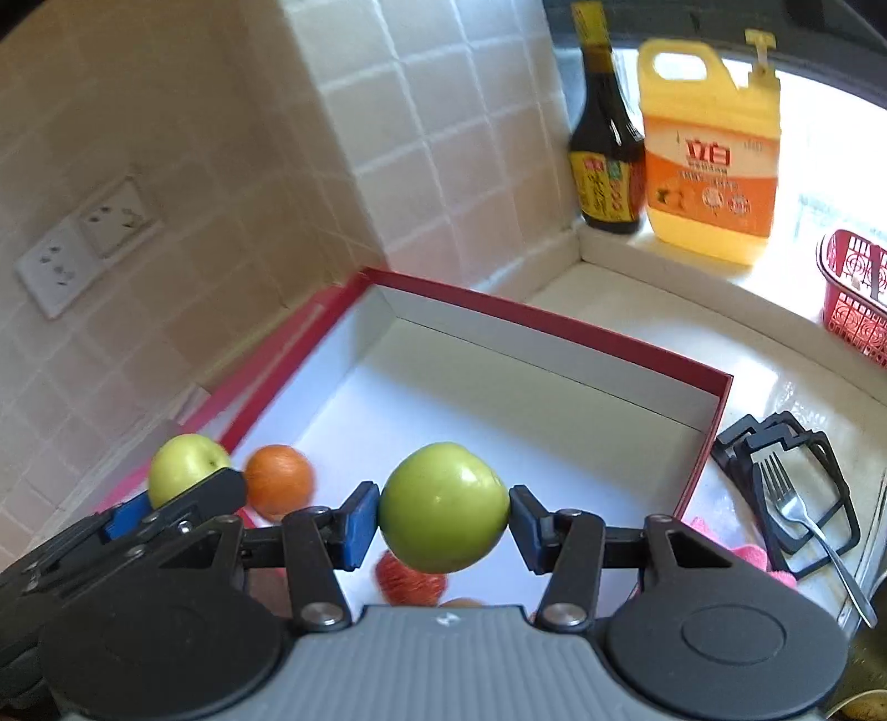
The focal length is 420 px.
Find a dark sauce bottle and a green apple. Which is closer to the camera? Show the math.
Dark sauce bottle: at (605, 143), depth ~ 35.4 cm
Green apple: at (444, 502), depth ~ 11.7 cm
Depths: 11.7 < 35.4
Closer to the camera: green apple
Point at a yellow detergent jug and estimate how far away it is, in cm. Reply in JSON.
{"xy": [713, 133], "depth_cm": 26.1}
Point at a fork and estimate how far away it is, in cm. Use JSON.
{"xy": [790, 504], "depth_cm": 21.8}
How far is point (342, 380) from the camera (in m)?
0.377
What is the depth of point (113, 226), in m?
0.308
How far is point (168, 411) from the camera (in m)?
0.441
